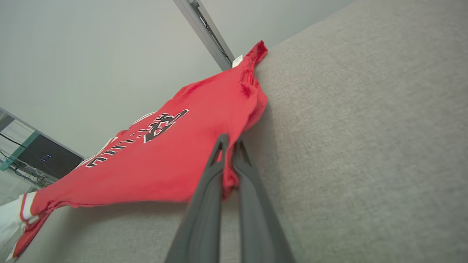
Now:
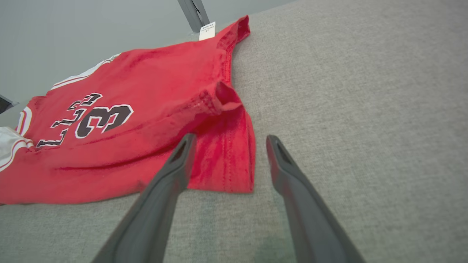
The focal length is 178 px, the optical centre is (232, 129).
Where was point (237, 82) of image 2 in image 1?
[271, 98]
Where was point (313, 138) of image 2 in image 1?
[351, 127]
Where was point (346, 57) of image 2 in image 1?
[367, 56]
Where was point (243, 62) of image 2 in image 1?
[274, 82]
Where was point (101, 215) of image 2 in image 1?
[172, 222]
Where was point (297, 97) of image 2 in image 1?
[328, 97]
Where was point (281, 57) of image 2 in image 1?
[307, 70]
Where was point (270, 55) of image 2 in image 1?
[296, 71]
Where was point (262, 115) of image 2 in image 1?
[299, 118]
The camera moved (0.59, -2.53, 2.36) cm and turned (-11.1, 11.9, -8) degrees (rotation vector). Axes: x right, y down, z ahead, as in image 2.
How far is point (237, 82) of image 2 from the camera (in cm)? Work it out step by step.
In image 1: (271, 98)
Lens distortion: small
Corrected for the turn = (271, 98) rotated by (11.1, -11.9, 8) degrees = (241, 66)
Shift in y = 66 - 82 = -16 px
Pixels from centre = 66 - 129 = -63 px
Depth = (focal length * move down - pixels from centre * move ahead) / shift = (178 * (-2.53) - (-63) * 2.36) / (-16) = (-450.34 - (-148.68)) / (-16) = -301.66 / (-16) = 18.9 cm
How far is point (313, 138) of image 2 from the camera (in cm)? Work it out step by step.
In image 1: (351, 127)
Lens distortion: small
Corrected for the turn = (351, 127) rotated by (11.1, -11.9, 8) degrees = (306, 107)
Shift in y = 107 - 138 = -31 px
Pixels from centre = 107 - 129 = -22 px
Depth = (focal length * move down - pixels from centre * move ahead) / shift = (178 * (-2.53) - (-22) * 2.36) / (-31) = (-450.34 - (-51.92)) / (-31) = -398.42 / (-31) = 12.9 cm
